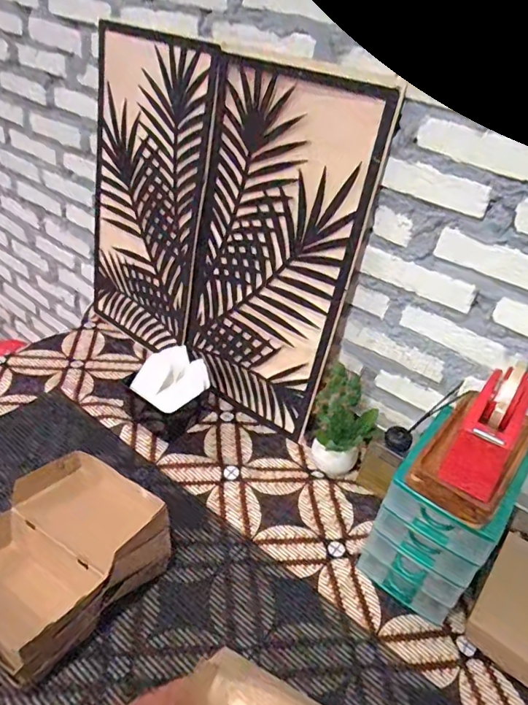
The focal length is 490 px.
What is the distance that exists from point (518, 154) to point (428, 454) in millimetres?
380

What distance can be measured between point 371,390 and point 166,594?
1.540ft

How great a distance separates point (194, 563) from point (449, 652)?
36.2 cm

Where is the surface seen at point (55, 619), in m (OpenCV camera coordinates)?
(-0.225, 0.286, 0.530)

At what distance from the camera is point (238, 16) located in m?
0.741

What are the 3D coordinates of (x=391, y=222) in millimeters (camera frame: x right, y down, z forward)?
(188, -192, 726)

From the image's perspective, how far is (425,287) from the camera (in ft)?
2.422

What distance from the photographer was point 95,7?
92.5 centimetres

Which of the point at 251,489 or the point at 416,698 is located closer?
the point at 416,698

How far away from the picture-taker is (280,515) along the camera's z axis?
797mm

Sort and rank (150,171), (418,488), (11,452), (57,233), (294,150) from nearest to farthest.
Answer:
(418,488) → (294,150) → (11,452) → (150,171) → (57,233)

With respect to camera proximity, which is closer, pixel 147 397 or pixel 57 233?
pixel 147 397

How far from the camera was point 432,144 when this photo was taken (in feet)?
2.140

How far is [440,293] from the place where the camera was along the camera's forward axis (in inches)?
28.67

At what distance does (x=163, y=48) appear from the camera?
2.778 ft

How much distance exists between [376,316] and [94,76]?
0.746 meters

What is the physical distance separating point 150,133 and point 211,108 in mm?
152

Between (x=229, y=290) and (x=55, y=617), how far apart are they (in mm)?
589

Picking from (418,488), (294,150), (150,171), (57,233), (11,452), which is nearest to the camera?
(418,488)

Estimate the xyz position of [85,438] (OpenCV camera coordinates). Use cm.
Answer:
(-32.4, 15.7, 89.6)

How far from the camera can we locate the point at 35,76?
1.184 meters

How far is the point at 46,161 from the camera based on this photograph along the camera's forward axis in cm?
127.8

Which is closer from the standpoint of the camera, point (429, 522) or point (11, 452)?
point (429, 522)
